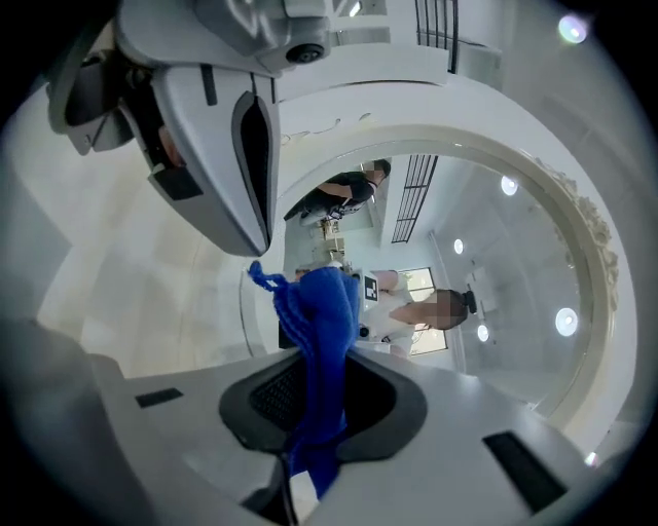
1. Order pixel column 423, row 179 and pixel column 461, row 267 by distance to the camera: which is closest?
pixel column 423, row 179
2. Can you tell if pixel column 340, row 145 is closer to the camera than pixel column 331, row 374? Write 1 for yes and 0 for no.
0
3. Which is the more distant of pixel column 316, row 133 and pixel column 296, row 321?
pixel column 316, row 133
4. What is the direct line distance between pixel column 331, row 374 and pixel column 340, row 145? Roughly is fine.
about 300 millimeters
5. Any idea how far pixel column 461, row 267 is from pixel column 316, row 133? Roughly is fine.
about 6383 millimeters
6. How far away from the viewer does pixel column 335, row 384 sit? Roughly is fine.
about 76 millimeters
